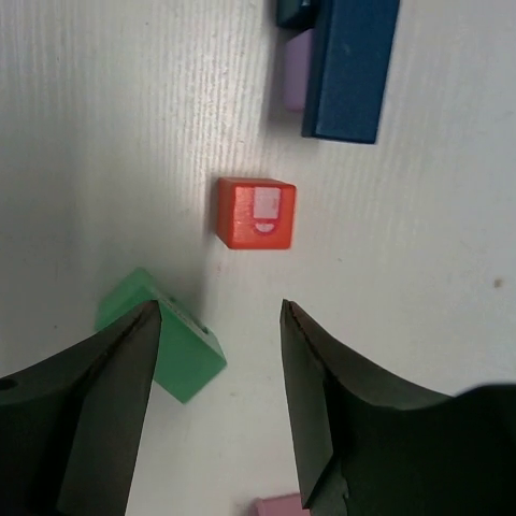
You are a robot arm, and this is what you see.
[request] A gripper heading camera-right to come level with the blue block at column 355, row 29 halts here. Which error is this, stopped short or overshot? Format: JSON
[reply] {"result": "stopped short"}
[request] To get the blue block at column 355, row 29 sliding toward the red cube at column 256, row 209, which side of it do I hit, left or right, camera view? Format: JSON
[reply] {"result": "right"}
